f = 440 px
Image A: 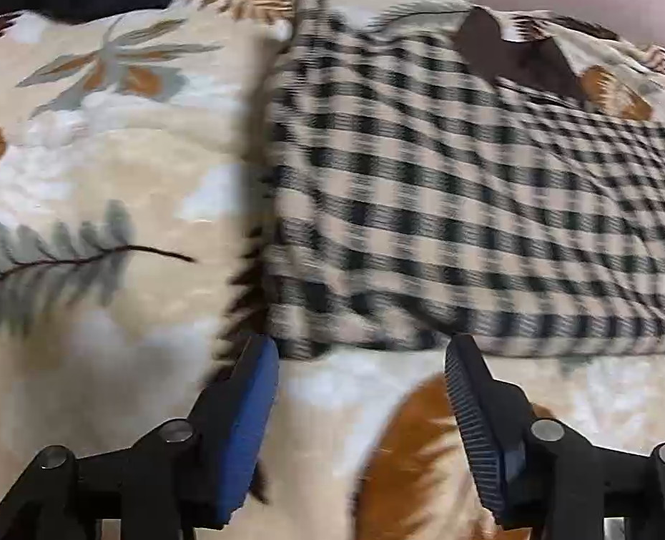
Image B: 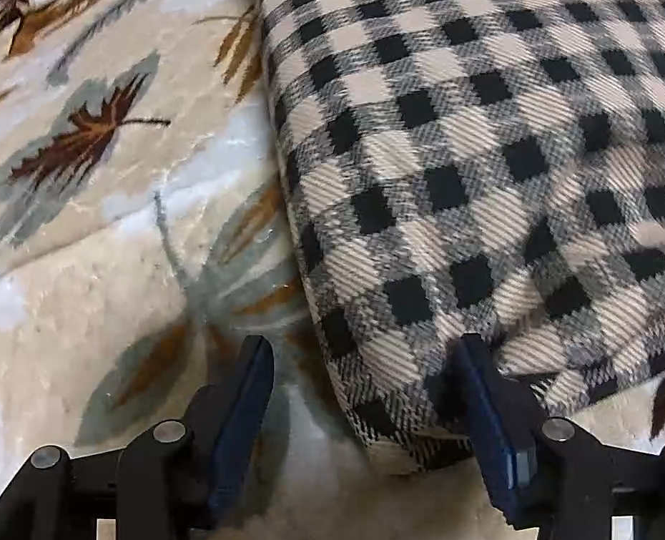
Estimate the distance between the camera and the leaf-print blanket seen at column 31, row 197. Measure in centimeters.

22.9 cm

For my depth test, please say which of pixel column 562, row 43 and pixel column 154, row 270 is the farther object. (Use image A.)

pixel column 562, row 43

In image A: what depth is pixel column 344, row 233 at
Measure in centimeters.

22.3 cm

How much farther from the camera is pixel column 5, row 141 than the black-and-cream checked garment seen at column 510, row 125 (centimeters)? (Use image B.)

14.2 cm

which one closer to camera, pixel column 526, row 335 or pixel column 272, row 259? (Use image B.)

pixel column 526, row 335

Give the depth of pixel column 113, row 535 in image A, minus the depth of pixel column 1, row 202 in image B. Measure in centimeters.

-7.8 cm

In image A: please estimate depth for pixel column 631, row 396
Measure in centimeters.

24.9 cm

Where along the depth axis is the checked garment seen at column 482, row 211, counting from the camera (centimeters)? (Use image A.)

25.4 cm

